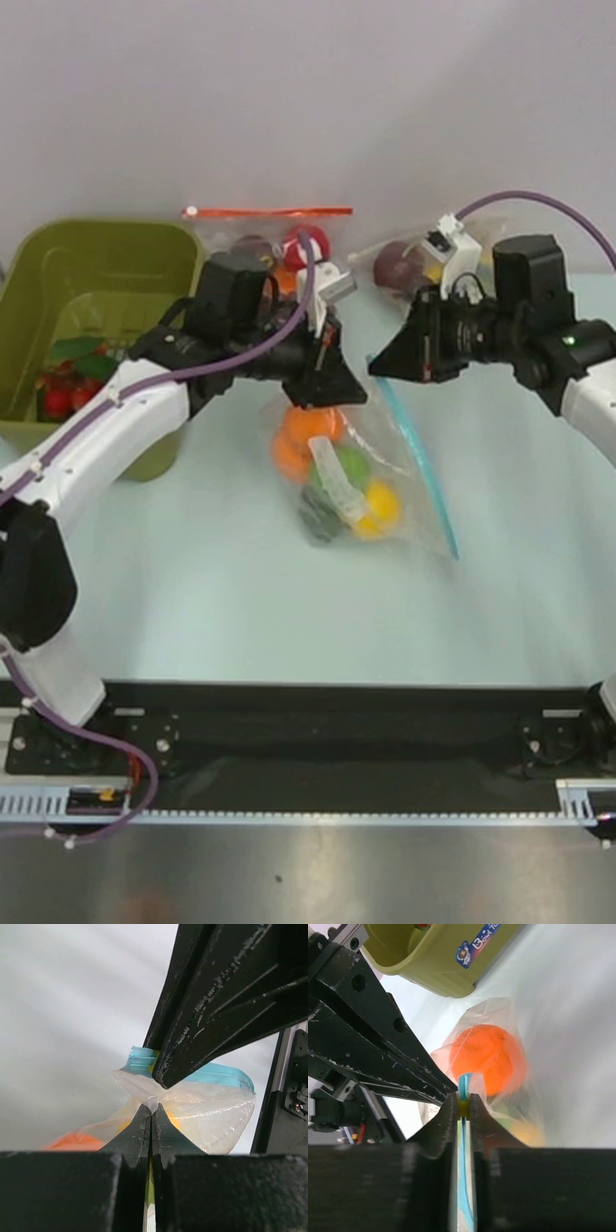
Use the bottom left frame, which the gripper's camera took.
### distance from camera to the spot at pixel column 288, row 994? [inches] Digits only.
5

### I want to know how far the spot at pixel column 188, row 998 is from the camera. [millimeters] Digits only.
107

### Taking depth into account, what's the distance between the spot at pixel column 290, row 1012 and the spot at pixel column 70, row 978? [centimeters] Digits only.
36

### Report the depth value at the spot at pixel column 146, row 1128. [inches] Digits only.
4

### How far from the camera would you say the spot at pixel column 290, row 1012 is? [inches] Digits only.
5

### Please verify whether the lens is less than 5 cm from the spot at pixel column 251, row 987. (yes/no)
no

